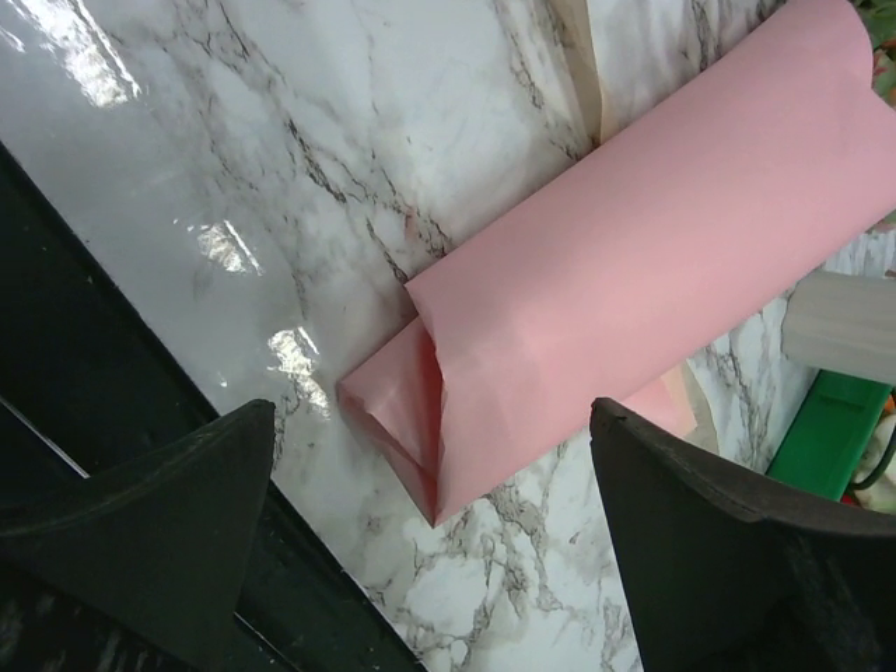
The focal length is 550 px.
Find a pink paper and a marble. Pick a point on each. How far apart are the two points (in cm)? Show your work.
Pink paper: pixel (661, 241), depth ~ 20.1 cm
Marble: pixel (262, 161), depth ~ 16.2 cm
Offset across the image ~ 13.4 cm
Depth offset = 20.1 - 16.2 = 3.9 cm
Distance = sqrt(offset across the image**2 + depth offset**2) = sqrt(13.4**2 + 3.9**2) = 14.0 cm
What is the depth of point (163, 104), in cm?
14.3
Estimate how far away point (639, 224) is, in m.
0.199
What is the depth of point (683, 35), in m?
0.281
